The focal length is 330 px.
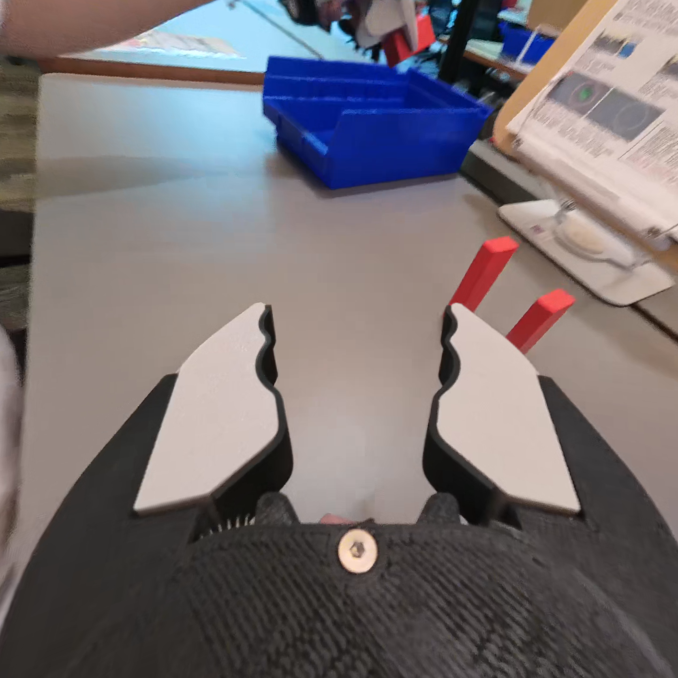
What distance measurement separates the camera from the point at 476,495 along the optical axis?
0.215ft

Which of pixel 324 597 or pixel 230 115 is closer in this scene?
pixel 324 597

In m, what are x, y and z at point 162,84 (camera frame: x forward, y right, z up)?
(0.597, -0.318, 0.469)

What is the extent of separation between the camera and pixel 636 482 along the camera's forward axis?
6.1 cm

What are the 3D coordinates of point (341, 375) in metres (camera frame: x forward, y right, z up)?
(0.269, 0.004, -0.029)

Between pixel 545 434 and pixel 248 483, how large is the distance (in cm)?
6.5

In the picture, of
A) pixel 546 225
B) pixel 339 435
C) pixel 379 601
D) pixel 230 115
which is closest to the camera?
pixel 379 601

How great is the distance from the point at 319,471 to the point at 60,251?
303 millimetres

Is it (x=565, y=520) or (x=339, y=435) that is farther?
(x=339, y=435)

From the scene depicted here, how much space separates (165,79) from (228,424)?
80.9 centimetres

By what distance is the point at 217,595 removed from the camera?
4.8cm

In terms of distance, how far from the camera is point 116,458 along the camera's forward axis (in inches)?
2.84

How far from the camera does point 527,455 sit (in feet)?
0.220

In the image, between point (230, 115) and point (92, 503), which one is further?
point (230, 115)

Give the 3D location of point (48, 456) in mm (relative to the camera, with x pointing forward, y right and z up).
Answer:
(207, -168, -68)

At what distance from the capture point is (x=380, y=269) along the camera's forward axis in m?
0.359

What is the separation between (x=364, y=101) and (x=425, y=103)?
0.113 m

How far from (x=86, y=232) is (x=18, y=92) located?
2774 mm

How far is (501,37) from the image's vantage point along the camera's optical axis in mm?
3446

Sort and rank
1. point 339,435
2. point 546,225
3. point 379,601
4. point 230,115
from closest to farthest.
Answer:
point 379,601
point 339,435
point 546,225
point 230,115

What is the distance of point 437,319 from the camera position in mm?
324

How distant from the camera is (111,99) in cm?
52.2

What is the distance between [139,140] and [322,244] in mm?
314
